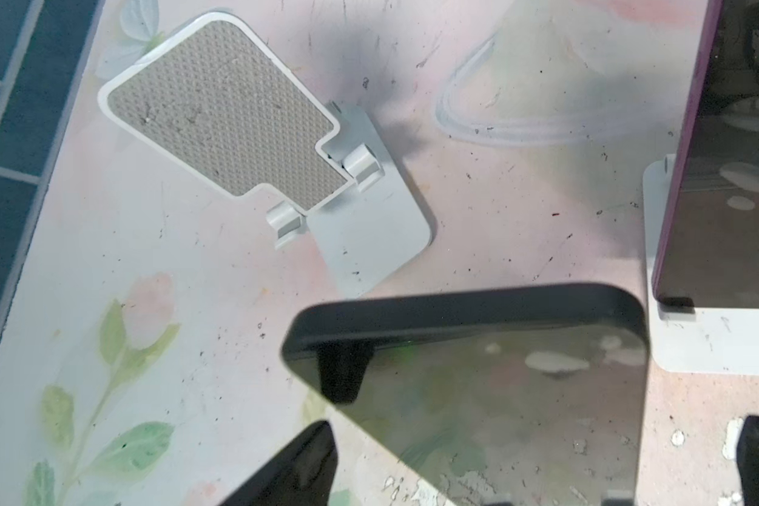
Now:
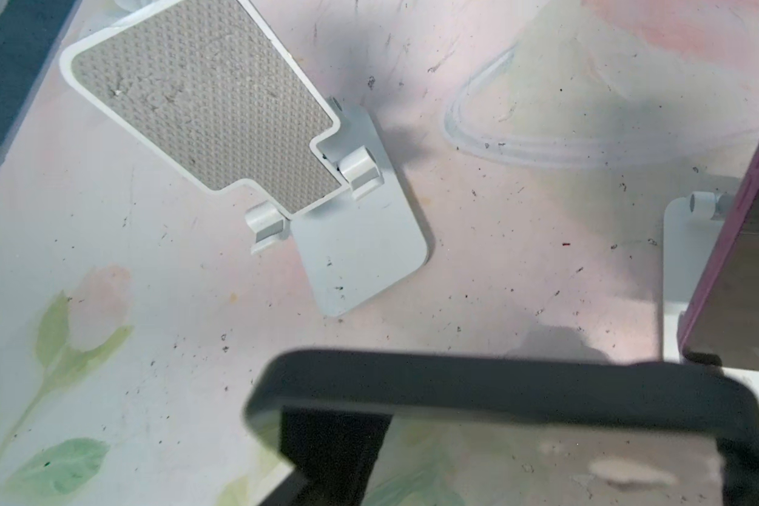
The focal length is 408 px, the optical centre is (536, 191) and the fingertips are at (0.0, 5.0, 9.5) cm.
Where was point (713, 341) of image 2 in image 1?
[684, 285]
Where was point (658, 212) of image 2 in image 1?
[638, 176]
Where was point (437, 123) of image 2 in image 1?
[429, 115]
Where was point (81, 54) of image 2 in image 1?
[114, 90]
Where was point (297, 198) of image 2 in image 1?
[310, 196]
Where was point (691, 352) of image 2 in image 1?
[665, 296]
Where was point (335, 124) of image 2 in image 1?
[336, 127]
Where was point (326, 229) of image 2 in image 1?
[339, 221]
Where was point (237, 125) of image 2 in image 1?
[250, 137]
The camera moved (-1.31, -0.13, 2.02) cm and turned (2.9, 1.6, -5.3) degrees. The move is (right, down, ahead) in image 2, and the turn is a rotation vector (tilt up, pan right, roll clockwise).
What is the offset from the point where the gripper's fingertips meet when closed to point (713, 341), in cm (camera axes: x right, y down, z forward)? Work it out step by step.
In image 1: (684, 285)
Lens distortion: small
Without the rotation = (684, 285) rotated by (-2.9, -1.6, 5.3) degrees = (663, 319)
Shift in x = 663 - 713 = -50 px
Pixels from centre = 663 - 536 = 127 px
Depth = (focal length * move right - pixels from centre * move ahead) / shift = (408 * (-1.31) - 127 * 2.02) / (-50) = (-534.48 - 256.54) / (-50) = -791.02 / (-50) = 15.8 cm
Right of the camera ≈ 6.9 cm
Down from the camera ≈ 5.4 cm
From the fingertips = (right, down, depth) - fingertips = (6.9, 5.4, 15.8) - (0.0, 5.0, 9.5) = (6.9, 0.4, 6.3) cm
Between the fingers? no
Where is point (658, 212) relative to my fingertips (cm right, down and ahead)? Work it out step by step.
In image 1: (638, 176)
Lens distortion: small
Without the rotation = (638, 176) rotated by (-2.9, -1.6, 5.3) degrees = (626, 206)
Shift in x = 626 - 658 = -32 px
Pixels from centre = 626 - 536 = 90 px
Depth = (focal length * move right - pixels from centre * move ahead) / shift = (408 * (-1.31) - 90 * 2.02) / (-32) = (-534.48 - 181.8) / (-32) = -716.28 / (-32) = 22.4 cm
Right of the camera = (x - centre x) * depth / focal length = (658 - 536) * 22.4 / 408 = 6.7 cm
Down from the camera = (y - centre y) * depth / focal length = (212 - 191) * 22.4 / 408 = 1.2 cm
From the fingertips = (right, down, depth) - fingertips = (6.7, 1.2, 22.4) - (0.0, 5.0, 9.5) = (6.7, -3.8, 12.9) cm
Between the fingers? no
